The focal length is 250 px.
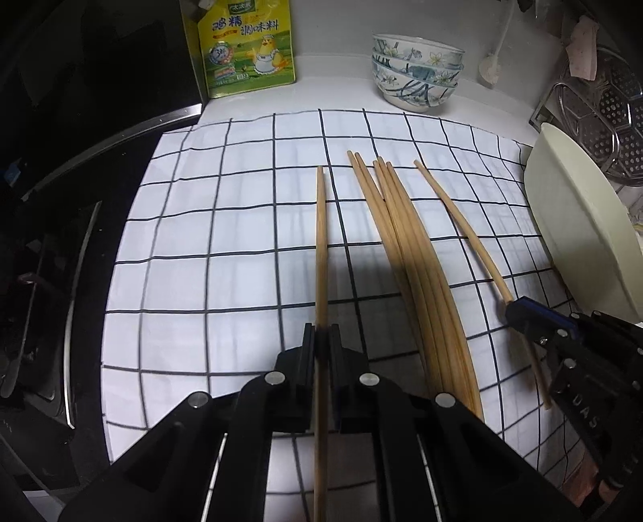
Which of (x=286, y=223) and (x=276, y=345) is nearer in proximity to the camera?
(x=276, y=345)

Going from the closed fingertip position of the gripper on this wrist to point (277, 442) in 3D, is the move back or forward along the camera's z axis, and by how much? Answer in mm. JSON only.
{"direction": "back", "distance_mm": 19}

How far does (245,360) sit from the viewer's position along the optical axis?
130 millimetres

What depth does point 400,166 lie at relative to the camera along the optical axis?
20.2cm

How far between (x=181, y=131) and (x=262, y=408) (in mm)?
269

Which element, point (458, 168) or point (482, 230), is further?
point (458, 168)

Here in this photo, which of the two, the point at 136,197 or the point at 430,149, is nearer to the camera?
the point at 136,197

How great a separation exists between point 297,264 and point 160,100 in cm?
29.8

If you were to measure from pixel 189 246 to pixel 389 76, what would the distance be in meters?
0.28

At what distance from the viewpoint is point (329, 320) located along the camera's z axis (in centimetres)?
14.4

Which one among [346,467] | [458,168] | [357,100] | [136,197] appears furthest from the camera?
[357,100]

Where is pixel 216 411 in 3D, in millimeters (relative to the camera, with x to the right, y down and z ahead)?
(-34, 46, 65)

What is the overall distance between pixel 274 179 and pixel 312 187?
0.03 metres

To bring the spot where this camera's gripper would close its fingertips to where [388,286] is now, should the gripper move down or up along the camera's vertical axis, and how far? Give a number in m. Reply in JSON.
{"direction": "up", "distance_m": 0.024}

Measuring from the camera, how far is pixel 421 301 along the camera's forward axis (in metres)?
0.15

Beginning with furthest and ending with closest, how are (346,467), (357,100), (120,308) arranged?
1. (357,100)
2. (120,308)
3. (346,467)

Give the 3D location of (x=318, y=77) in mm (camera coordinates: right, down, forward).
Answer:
(-4, -291, 291)

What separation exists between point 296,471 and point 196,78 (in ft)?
1.29

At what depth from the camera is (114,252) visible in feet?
0.52

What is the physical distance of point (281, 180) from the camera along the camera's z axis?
0.19 metres

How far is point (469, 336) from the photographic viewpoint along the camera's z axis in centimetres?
14.1

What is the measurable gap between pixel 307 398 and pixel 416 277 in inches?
4.37

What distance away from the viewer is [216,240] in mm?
160

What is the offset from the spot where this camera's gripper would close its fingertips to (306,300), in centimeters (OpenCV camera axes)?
(-0.9, -1.6, 1.7)

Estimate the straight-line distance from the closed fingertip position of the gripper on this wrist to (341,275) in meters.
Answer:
0.04

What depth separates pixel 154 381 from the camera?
4.51 inches

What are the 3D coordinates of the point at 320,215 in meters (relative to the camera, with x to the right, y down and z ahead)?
(-0.001, -0.038, 0.169)
